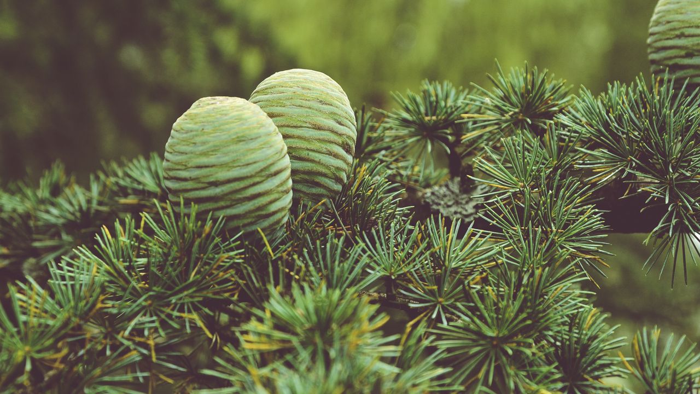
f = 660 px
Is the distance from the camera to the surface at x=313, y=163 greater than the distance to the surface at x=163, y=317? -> yes
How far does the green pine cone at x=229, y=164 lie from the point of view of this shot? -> around 0.313 m
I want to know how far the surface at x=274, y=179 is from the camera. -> around 0.318 m
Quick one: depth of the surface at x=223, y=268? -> around 0.306 m
